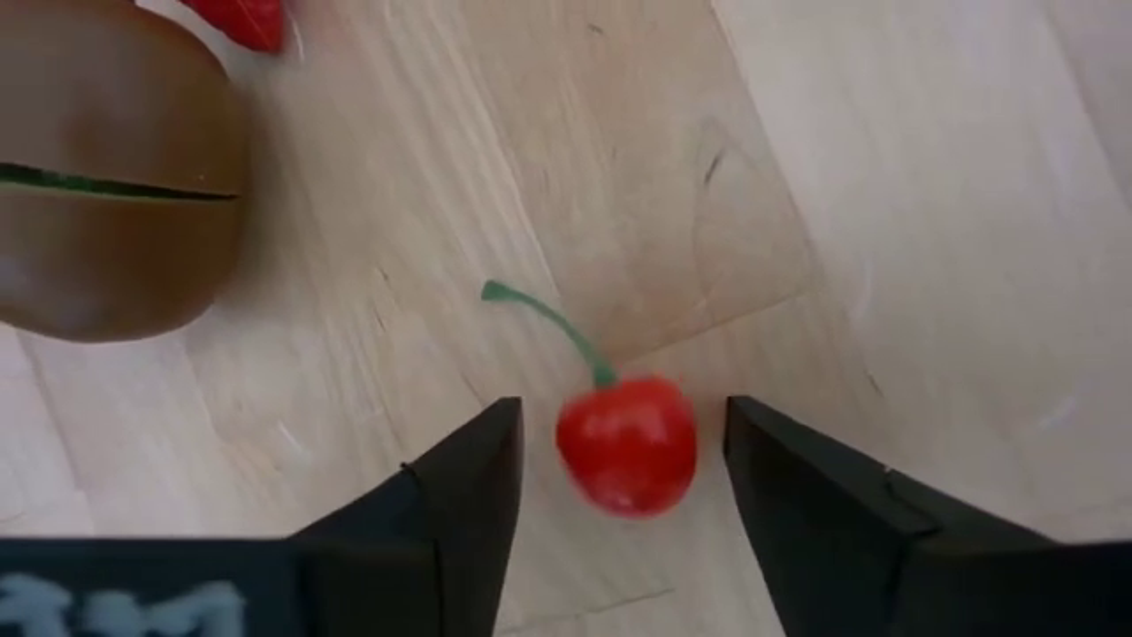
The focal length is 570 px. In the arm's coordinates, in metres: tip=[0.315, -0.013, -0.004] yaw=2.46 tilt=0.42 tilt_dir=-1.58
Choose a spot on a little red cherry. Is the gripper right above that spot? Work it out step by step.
Little red cherry: at (623, 439)
Spot straight below the gripper: (624, 420)
Offset right in the image ≈ 0.001 m
Offset up in the image ≈ -0.002 m
Image right, in the arm's axes = (cos(yaw), sin(yaw)) = (cos(2.46), sin(2.46)) = (-0.777, 0.630)
Image up, in the arm's axes = (-sin(yaw), cos(yaw)) = (-0.630, -0.777)
Move = offset right × image right + offset up × image up = 0.001 × (-0.777, 0.630) + (-0.002) × (-0.630, -0.777) = (0.000, 0.002) m
New position = tip + move = (0.315, -0.013) + (0.000, 0.002) = (0.315, -0.011) m
Distance to move = √(0.000² + 0.002²) = 0.002 m
Lined up (within 0.02 m)? 0.002 < 0.02, so yes
